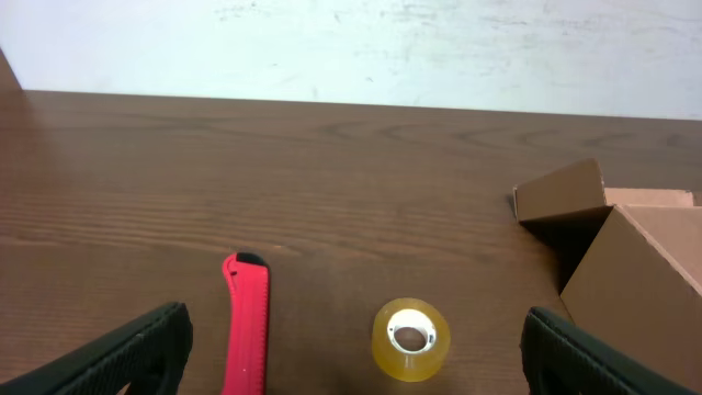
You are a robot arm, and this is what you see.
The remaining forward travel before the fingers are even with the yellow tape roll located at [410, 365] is 9.1 centimetres.
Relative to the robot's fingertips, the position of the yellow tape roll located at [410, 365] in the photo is lower.
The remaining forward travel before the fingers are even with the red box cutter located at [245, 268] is 16.4 centimetres.
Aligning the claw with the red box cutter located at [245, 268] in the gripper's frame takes 8.8 centimetres left and 10.7 centimetres down.
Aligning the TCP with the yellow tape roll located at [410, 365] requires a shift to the right.
